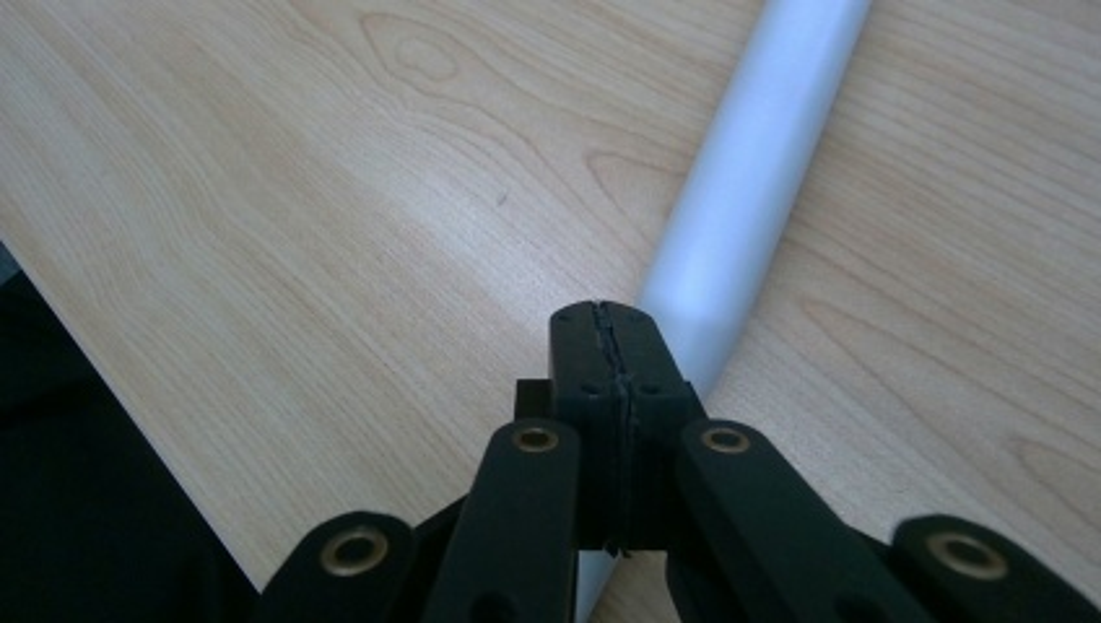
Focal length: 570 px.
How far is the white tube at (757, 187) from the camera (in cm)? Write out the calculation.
True size: about 2.5 cm
Endpoints: (694, 163), (793, 201)
Apparent size = sqrt((793 - 694)^2 + (201 - 163)^2) = 106 px
Depth = focal length * true size / apparent size = 570 * 2.5 / 106 = 13.4 cm
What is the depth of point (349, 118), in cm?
17.4
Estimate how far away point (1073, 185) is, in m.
0.13
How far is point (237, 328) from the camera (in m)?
0.15
